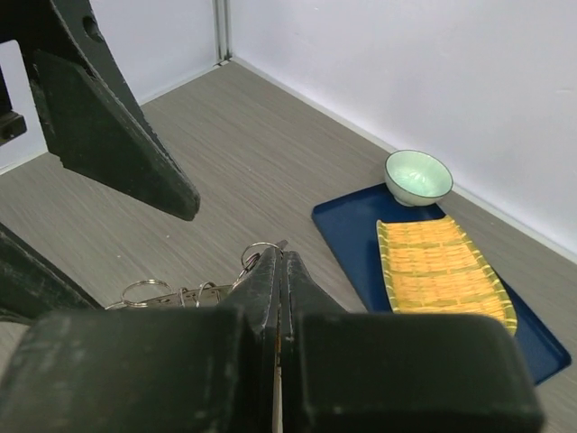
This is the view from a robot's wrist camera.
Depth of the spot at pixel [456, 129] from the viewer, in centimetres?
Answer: It's 60.9 centimetres away.
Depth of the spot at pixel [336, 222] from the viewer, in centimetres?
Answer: It's 57.3 centimetres away.
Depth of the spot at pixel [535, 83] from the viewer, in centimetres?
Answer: It's 49.3 centimetres away.
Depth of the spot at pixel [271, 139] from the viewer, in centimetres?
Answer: It's 68.2 centimetres away.
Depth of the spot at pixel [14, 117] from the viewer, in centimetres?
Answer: It's 15.4 centimetres away.
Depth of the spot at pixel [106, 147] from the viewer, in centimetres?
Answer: It's 14.6 centimetres away.
